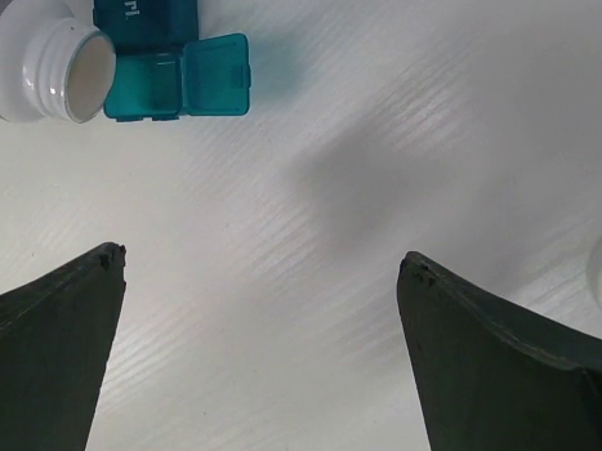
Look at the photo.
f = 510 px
larger camera distance the surface at (x=584, y=389) or the surface at (x=538, y=179):
The surface at (x=538, y=179)
the surface at (x=304, y=315) depth estimate:
0.227 m
camera-to-surface at (x=98, y=224) distance:
0.253 m
farther of the surface at (x=159, y=388) and the surface at (x=486, y=123):
The surface at (x=159, y=388)
